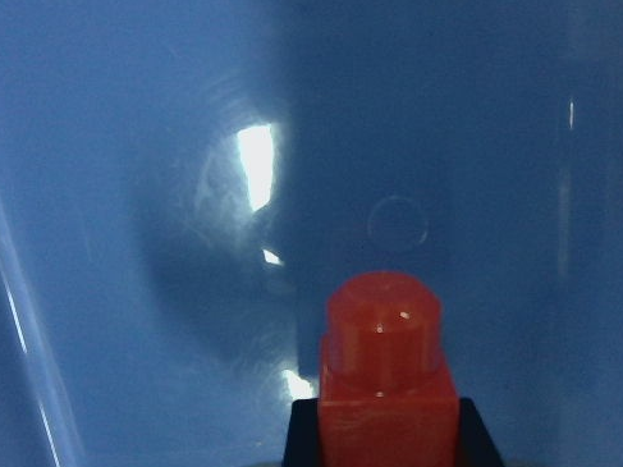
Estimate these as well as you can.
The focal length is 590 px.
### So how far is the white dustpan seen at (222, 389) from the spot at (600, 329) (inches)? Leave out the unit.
can't see any white dustpan

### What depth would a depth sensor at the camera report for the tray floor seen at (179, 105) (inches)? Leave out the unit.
5.9

